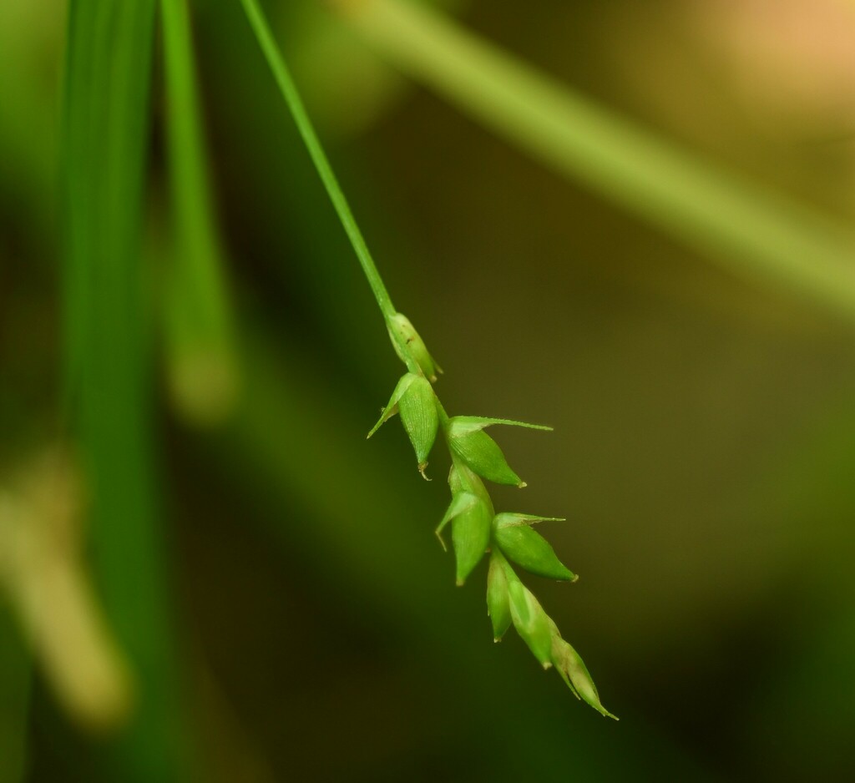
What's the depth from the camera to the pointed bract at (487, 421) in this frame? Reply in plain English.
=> Estimated at 5.0 centimetres.
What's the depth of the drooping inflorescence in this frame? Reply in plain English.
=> Estimated at 4.9 centimetres.
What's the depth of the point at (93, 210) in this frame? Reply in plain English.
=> Estimated at 6.4 centimetres.
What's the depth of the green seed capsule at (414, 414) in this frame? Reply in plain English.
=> Estimated at 4.9 centimetres.
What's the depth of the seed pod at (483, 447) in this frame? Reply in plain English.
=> Estimated at 5.0 centimetres.
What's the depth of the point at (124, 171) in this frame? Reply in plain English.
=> Estimated at 6.4 centimetres.
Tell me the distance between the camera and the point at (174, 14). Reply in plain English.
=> Close to 5.8 centimetres.
